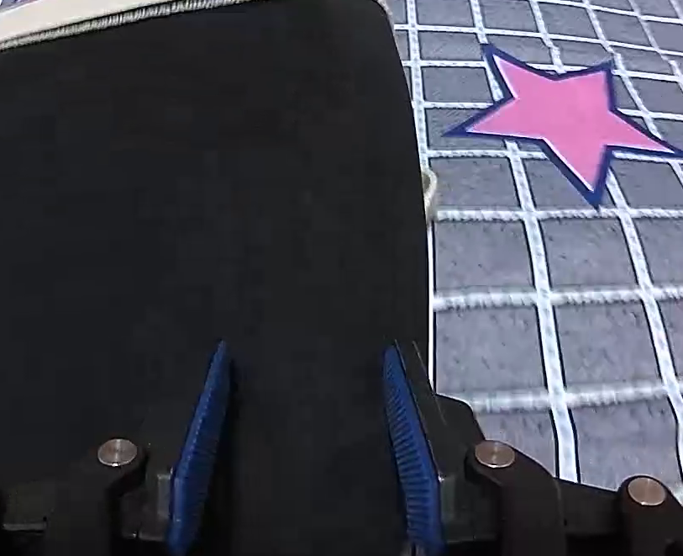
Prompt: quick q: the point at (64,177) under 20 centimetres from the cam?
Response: Yes.

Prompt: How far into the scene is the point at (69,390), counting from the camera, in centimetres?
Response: 12.6 centimetres.

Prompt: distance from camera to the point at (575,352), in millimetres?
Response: 159 millimetres.

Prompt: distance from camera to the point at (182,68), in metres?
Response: 0.179 metres.

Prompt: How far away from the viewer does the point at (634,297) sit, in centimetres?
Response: 16.9 centimetres.

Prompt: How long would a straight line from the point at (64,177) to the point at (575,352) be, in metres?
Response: 0.186 metres.

